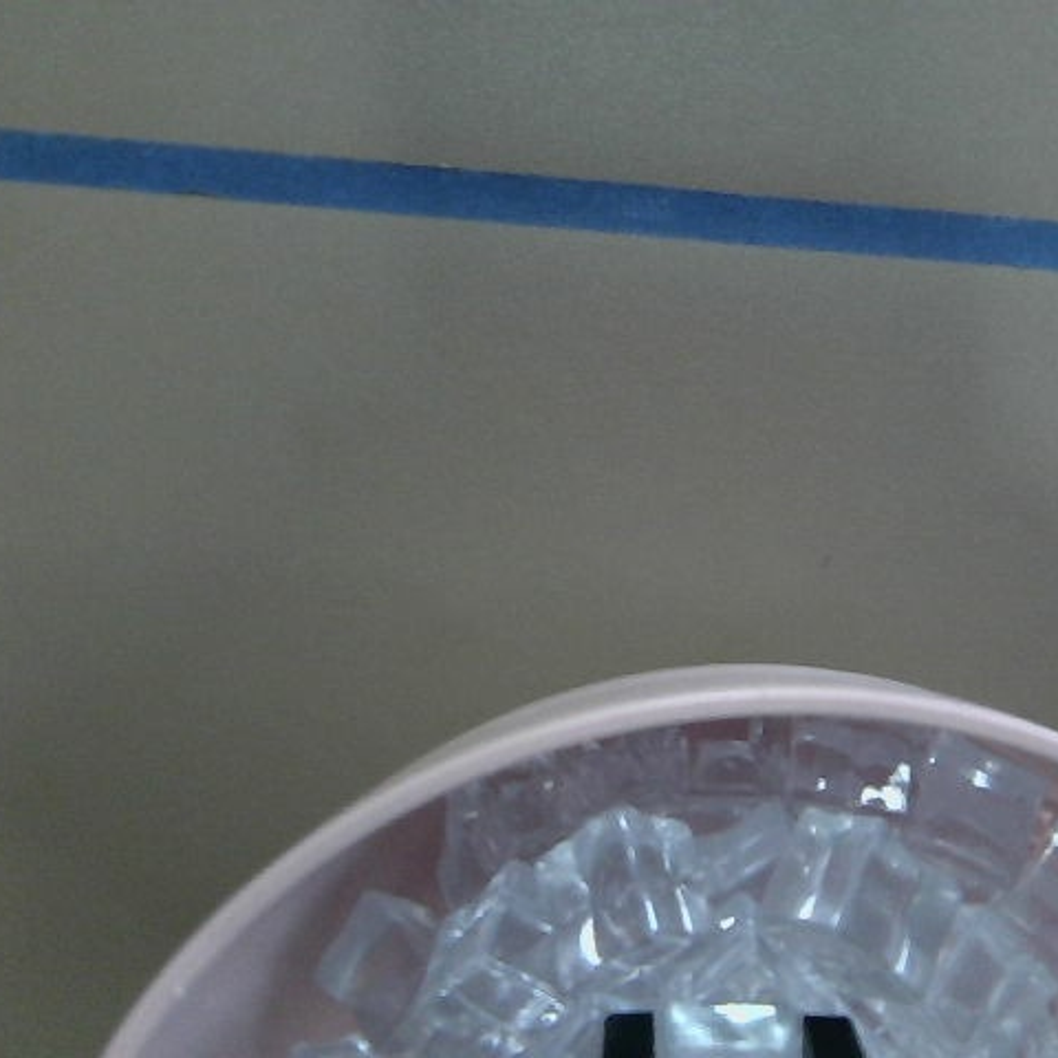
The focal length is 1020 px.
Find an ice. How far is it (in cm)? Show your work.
Position in the image: (371, 968)
Opposite edges: (348, 1008), (415, 904)
Span in pixels = √((415 - 348)² + (1008 - 904)²) = 124 px
Physical span ≈ 2.3 cm
Distance = focal length × physical span / span in pixels = 1020 × 2.3 / 124 = 18.9 cm
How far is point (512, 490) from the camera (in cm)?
21.9
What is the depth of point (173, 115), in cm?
20.4
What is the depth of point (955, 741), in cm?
17.3
